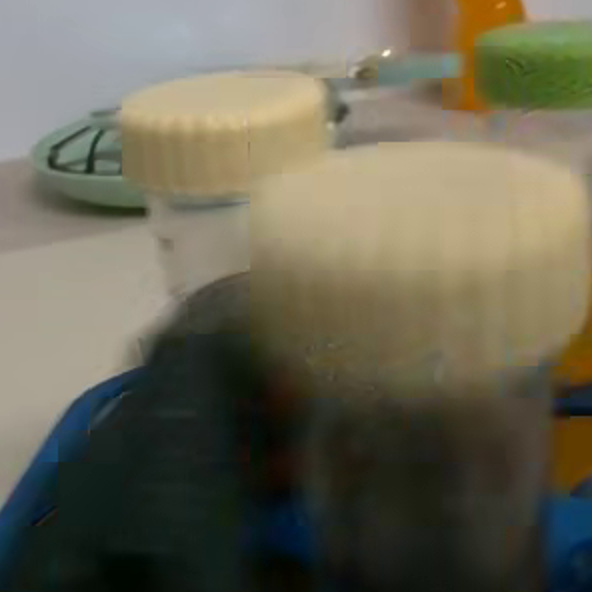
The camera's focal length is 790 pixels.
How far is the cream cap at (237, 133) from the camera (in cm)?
13.2
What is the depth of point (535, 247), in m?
0.074
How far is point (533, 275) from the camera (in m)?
0.073
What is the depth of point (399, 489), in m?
0.077
